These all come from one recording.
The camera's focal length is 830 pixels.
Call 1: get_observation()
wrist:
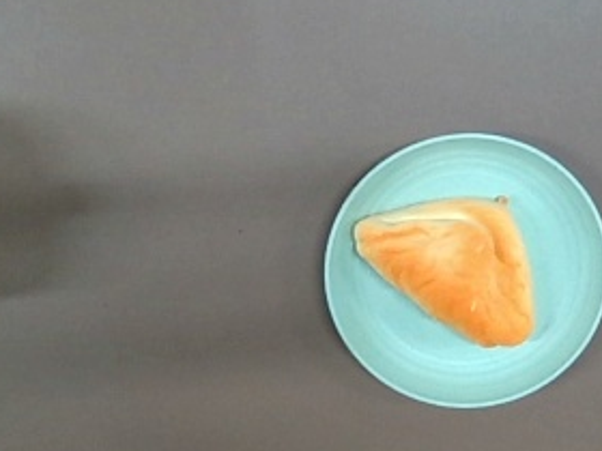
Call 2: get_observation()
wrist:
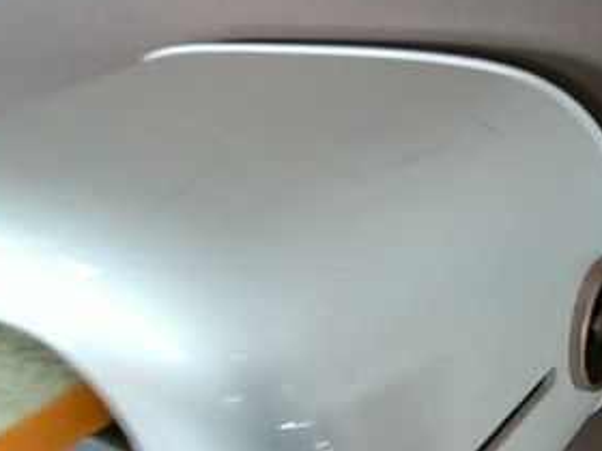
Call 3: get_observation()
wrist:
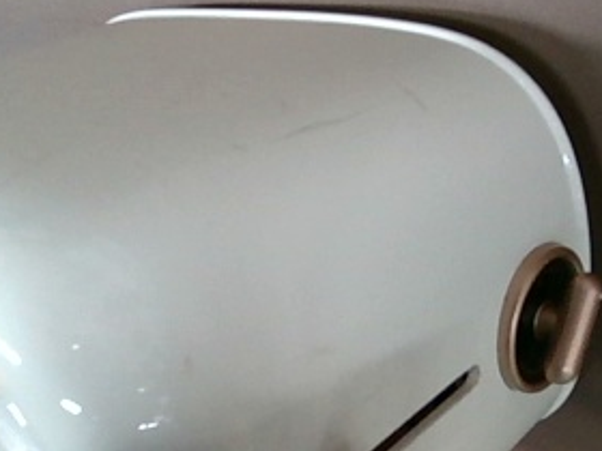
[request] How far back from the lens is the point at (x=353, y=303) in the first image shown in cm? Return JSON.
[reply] {"value_cm": 59.4}
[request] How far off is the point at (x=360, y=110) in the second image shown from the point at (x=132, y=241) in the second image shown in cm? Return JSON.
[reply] {"value_cm": 8.1}
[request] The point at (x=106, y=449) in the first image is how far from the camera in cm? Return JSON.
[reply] {"value_cm": 66.1}
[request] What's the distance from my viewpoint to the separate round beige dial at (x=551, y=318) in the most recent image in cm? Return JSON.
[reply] {"value_cm": 20.6}
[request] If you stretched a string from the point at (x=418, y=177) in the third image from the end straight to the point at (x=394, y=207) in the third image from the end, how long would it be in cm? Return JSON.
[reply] {"value_cm": 2.7}
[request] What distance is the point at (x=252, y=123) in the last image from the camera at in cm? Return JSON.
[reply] {"value_cm": 18.6}
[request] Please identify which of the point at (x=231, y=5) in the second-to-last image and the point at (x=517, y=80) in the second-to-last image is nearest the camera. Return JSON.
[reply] {"value": "point at (x=517, y=80) in the second-to-last image"}
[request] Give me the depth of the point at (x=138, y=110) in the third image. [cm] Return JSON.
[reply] {"value_cm": 20.0}
